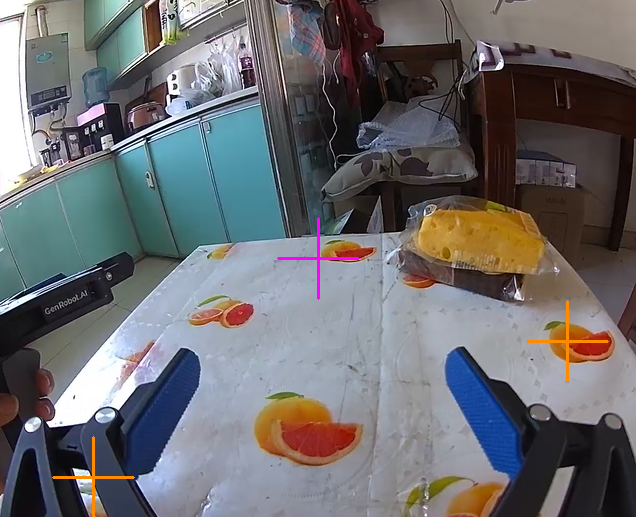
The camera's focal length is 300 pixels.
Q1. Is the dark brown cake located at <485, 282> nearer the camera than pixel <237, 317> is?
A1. Yes

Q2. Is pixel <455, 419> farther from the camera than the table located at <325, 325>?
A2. No

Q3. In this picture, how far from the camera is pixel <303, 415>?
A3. Approximately 18.2 cm

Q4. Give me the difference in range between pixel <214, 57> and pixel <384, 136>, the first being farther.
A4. Approximately 52.5 cm

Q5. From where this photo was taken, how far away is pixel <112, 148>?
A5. Approximately 140.2 cm

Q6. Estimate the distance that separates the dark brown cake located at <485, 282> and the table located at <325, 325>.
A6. Approximately 15.3 cm

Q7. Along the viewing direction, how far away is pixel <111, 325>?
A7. Approximately 110.6 cm

